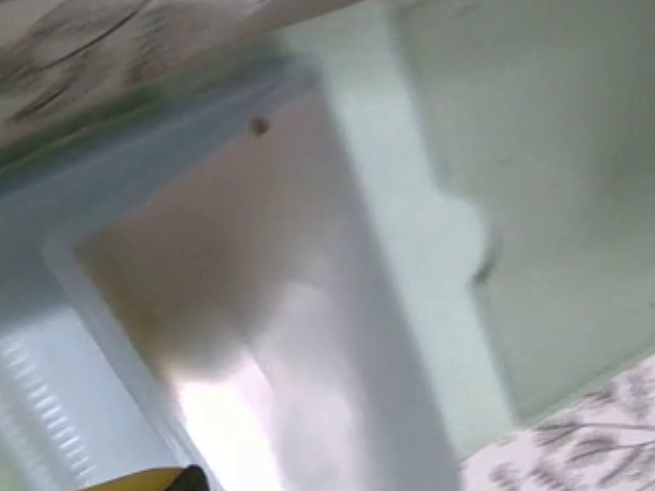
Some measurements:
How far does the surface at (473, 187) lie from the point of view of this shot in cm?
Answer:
Maybe 17 cm.
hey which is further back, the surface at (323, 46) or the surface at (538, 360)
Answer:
It would be the surface at (538, 360).
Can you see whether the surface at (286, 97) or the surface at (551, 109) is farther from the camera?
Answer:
It would be the surface at (551, 109).
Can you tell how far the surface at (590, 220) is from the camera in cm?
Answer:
That's 19 cm.
